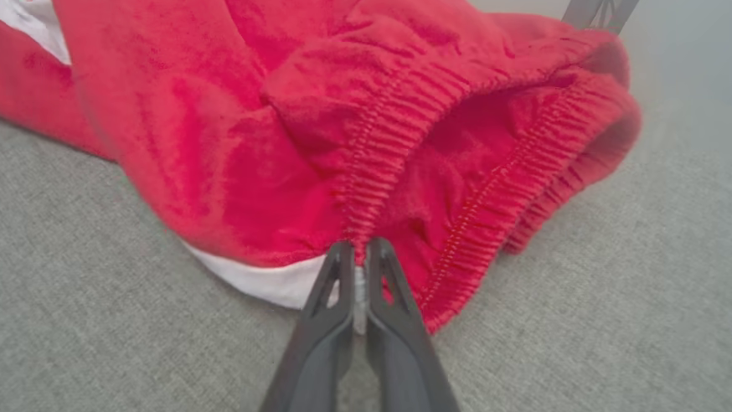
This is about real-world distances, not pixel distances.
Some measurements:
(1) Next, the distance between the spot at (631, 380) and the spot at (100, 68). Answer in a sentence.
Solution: The real-world distance between the spot at (631, 380) and the spot at (100, 68) is approximately 19.1 cm.
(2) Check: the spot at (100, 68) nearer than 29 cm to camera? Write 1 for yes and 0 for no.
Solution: 1
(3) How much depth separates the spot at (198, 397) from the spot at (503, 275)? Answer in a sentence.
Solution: Subtracting the depth of the spot at (198, 397) from that of the spot at (503, 275) gives 3.3 cm.
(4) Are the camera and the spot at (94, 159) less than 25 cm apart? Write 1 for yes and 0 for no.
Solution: 1
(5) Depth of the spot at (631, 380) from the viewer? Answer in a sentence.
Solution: From the viewpoint of this photo, the spot at (631, 380) is 12.2 cm away.
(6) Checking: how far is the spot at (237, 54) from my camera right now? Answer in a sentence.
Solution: The spot at (237, 54) is at a depth of 13.9 cm.
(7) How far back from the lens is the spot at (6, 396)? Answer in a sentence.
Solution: Along the camera's viewing axis, the spot at (6, 396) is 10.9 cm out.
